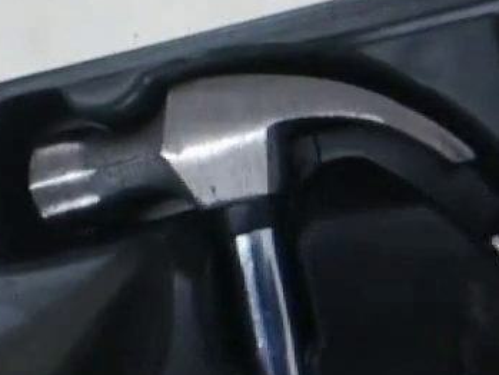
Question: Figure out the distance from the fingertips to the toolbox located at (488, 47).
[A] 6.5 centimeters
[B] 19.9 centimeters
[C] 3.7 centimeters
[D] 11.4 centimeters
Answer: A

